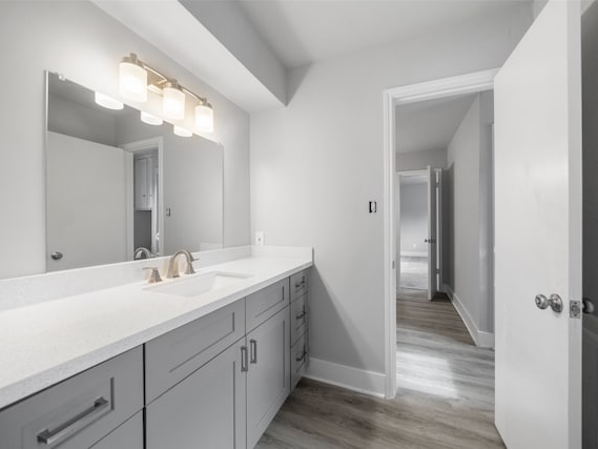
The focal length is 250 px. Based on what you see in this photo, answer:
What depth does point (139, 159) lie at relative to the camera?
140 centimetres

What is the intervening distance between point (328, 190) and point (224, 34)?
112 cm

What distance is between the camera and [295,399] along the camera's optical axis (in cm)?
170

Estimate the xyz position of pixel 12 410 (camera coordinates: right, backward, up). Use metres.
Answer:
(-0.55, -0.52, -0.36)

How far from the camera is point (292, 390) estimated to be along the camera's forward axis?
177cm

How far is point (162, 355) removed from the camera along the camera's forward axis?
2.69 ft

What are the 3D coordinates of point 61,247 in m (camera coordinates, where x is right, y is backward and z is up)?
(-0.96, -1.08, -0.09)

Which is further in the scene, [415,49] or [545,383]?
[415,49]

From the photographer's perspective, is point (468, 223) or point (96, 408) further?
point (468, 223)

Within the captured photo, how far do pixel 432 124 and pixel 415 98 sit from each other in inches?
75.9

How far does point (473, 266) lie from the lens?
2586mm

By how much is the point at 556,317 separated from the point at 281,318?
1.23 m

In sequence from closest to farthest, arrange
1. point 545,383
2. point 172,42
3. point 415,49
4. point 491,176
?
point 545,383 < point 172,42 < point 415,49 < point 491,176

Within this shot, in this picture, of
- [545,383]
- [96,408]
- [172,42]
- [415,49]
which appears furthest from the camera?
[415,49]

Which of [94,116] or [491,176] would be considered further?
[491,176]

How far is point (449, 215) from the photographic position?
3991 millimetres

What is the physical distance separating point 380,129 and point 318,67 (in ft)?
2.37

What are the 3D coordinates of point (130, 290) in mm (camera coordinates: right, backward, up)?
(-754, -1185, -299)

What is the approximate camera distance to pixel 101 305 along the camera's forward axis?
0.97 meters

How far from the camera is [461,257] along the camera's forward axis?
3126 mm

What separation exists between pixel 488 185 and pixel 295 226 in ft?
6.22

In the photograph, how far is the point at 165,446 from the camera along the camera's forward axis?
824 mm

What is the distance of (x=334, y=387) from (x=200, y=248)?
137cm
